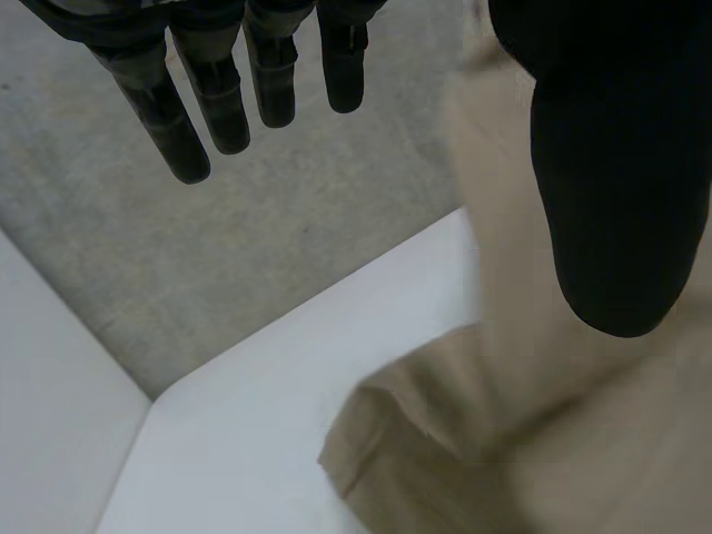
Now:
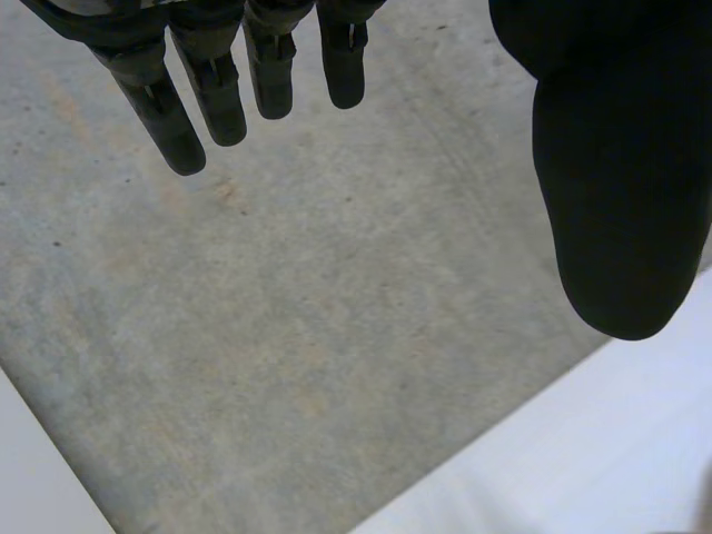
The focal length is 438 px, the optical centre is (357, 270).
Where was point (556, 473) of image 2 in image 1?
[398, 287]
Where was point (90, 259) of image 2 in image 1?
[40, 105]
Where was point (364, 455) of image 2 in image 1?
[273, 278]
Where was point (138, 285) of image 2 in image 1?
[87, 132]
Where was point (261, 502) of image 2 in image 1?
[195, 307]
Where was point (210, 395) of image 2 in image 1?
[154, 227]
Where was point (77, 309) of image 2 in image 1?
[32, 148]
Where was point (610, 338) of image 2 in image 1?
[456, 208]
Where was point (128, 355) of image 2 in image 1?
[82, 191]
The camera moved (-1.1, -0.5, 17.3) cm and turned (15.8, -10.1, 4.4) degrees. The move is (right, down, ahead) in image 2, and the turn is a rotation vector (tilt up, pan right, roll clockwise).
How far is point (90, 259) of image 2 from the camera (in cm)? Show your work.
Match in image 1: (40, 105)
Lens distortion: small
With the camera's turn undone = (40, 105) rotated by (-15.8, 10.1, -4.4) degrees = (152, 260)
Disparity in x = 152 − 90 = 62 px
Pixels from centre = 152 − 357 = -205 px
Depth = (focal length × move right − pixels from centre × move ahead) / disparity = (438 × (-1.1) − (-205) × 17.3) / 62 = (-481.8 − (-3546.5)) / 62 = 3064.7 / 62 = 49.4 cm
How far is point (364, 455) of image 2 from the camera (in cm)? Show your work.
Match in image 1: (273, 278)
Lens distortion: small
With the camera's turn undone = (273, 278) rotated by (-15.8, 10.1, -4.4) degrees = (355, 405)
Disparity in y = 405 − 455 = -50 px
Pixels from centre = 405 − 270 = 135 px
Depth = (focal length × move down − pixels from centre × move ahead) / disparity = (438 × (-0.5) − 135 × 17.3) / (-50) = (-219 − 2335.5) / (-50) = -2554.5 / (-50) = 51.1 cm
